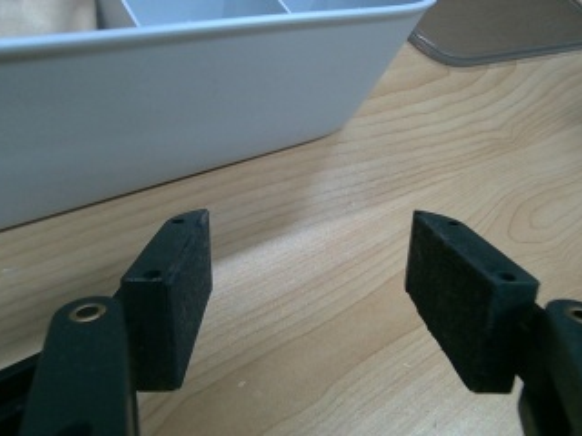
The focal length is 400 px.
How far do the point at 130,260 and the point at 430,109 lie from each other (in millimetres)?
204

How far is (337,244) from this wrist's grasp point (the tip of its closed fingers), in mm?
65

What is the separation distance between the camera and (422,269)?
94 mm

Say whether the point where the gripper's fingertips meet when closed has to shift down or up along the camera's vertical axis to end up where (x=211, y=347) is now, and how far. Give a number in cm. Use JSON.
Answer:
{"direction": "down", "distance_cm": 3.8}

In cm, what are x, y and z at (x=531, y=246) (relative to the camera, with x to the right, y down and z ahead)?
(13.0, 1.5, 21.8)

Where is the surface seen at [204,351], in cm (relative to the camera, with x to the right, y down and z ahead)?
(-3.0, 4.6, 13.5)

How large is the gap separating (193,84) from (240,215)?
0.213 ft

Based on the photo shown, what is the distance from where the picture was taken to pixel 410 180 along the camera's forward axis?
21.4cm

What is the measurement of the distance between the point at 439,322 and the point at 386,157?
0.470 ft

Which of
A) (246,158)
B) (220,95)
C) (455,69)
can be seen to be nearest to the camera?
(220,95)

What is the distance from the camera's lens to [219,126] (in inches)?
5.67

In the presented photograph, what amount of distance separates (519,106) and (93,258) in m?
0.30

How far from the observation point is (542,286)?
0.672 ft

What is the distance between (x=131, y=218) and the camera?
15.1 cm

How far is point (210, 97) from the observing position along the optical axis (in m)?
0.13

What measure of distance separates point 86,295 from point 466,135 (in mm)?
232

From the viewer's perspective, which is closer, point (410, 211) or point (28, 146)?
point (28, 146)

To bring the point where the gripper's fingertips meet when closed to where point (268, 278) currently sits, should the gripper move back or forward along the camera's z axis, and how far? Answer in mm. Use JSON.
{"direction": "forward", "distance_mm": 43}

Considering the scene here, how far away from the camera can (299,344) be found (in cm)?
14.7

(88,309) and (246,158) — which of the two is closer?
(88,309)

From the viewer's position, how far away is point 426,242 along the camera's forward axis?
9.3 cm

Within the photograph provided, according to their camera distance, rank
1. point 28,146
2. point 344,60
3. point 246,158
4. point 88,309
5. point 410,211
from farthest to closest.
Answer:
point 410,211, point 246,158, point 344,60, point 28,146, point 88,309

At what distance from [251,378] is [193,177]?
8.6 cm

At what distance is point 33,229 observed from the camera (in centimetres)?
13.6

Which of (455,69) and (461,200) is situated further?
(455,69)

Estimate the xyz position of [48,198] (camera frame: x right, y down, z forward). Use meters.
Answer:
(-0.081, -0.006, 0.128)

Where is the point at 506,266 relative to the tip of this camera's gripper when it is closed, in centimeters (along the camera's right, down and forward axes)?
(3.6, 0.1, -3.9)
